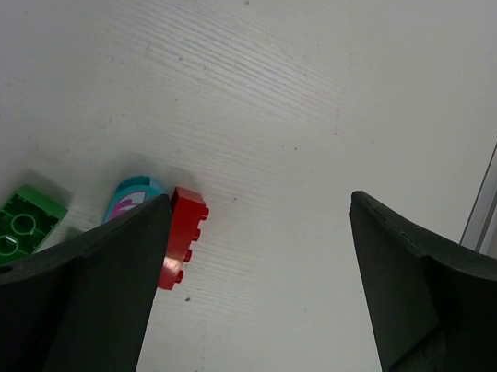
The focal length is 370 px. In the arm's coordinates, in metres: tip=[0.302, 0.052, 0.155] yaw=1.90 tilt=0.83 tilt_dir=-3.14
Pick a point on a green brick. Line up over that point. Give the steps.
Green brick: pixel (26, 219)
Where the gripper would land: (207, 163)
Offset right in the image: about -0.116 m
Offset up in the image: about -0.027 m
Image right, in the arm's axes = (cos(yaw), sin(yaw)) = (cos(1.90), sin(1.90)) = (-0.323, 0.946)
Image up, in the arm's axes = (-sin(yaw), cos(yaw)) = (-0.946, -0.323)
Move = offset right * image right + offset up * image up = -0.116 * (-0.323, 0.946) + (-0.027) * (-0.946, -0.323) = (0.063, -0.101) m
New position = tip + move = (0.302, 0.052) + (0.063, -0.101) = (0.365, -0.049) m
Distance to move = sqrt(0.063^2 + (-0.101)^2) = 0.119 m
Lined up before moving (within 0.02 m)? 0.119 >= 0.02, so no
